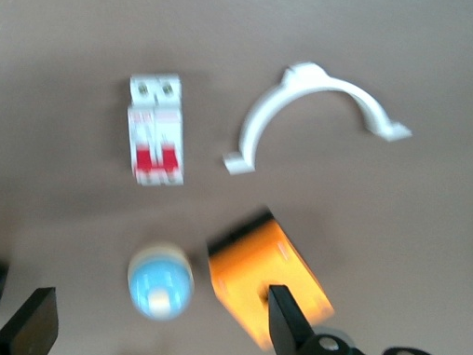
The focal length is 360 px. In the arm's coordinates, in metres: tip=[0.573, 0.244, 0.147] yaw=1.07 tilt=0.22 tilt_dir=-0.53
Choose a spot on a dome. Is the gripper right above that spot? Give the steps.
Dome: at (160, 282)
Spot straight below the gripper: (173, 166)
Offset right in the image ≈ -0.013 m
Offset up in the image ≈ -0.099 m
Image right, in the arm's axes = (cos(yaw), sin(yaw)) = (cos(1.07), sin(1.07)) = (0.480, 0.877)
Image up, in the arm's axes = (-sin(yaw), cos(yaw)) = (-0.877, 0.480)
Move = offset right · image right + offset up · image up = -0.013 · (0.480, 0.877) + (-0.099) · (-0.877, 0.480) = (0.081, -0.059) m
New position = tip + move = (0.573, 0.244) + (0.081, -0.059) = (0.654, 0.185) m
Length of the move = √(0.081² + (-0.059)²) = 0.100 m
Lined up (within 0.02 m)? 0.100 ≥ 0.02, so no
